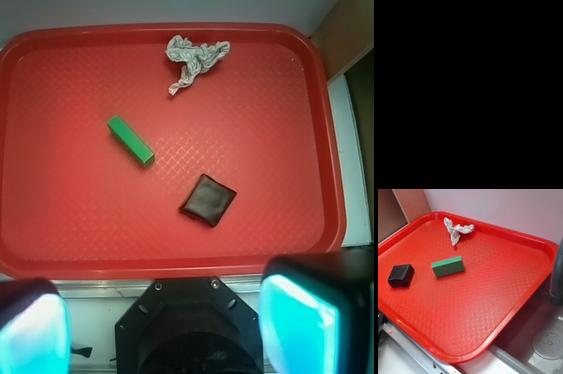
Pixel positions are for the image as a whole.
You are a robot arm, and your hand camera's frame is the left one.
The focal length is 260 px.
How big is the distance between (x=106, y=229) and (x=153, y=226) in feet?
0.179

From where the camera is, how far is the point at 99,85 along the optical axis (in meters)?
0.308

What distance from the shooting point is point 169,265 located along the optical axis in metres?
0.282

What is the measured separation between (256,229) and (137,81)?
8.99 inches

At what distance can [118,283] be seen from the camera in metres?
0.283

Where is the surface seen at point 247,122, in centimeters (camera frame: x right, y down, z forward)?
(7.4, -8.0, 32.1)

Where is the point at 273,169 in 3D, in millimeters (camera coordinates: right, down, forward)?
(104, -21, 316)

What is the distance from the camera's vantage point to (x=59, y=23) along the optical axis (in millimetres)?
299

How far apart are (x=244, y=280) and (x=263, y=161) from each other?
0.141 m

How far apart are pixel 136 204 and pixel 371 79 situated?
321mm

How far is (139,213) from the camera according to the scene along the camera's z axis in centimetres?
29.3

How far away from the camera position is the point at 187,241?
295 millimetres

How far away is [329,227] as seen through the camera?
0.308 metres

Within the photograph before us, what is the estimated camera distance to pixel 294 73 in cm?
33.6
